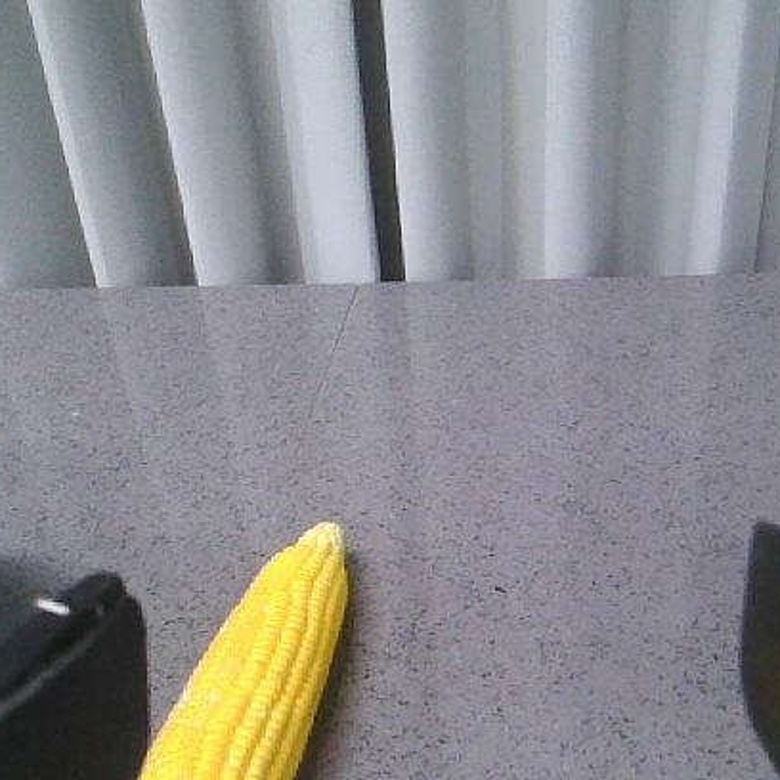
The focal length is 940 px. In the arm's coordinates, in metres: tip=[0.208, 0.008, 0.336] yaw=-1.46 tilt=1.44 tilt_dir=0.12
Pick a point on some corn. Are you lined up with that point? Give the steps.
Corn: pixel (222, 759)
Where the gripper would land if it went straight down: below the image
Offset right in the image ≈ -0.091 m
Offset up in the image ≈ 0.133 m
Image right, in the arm's axes = (cos(yaw), sin(yaw)) = (cos(-1.46), sin(-1.46)) = (0.111, -0.994)
Image up, in the arm's axes = (-sin(yaw), cos(yaw)) = (0.994, 0.111)
Move = offset right × image right + offset up × image up = -0.091 × (0.111, -0.994) + 0.133 × (0.994, 0.111) = (0.122, 0.105) m
Goal = tip + move = (0.208, 0.008) + (0.122, 0.105) = (0.330, 0.113) m
Distance to move = √(0.122² + 0.105²) = 0.161 m
Lined up (within 0.02 m)? 0.161 ≥ 0.02, so no
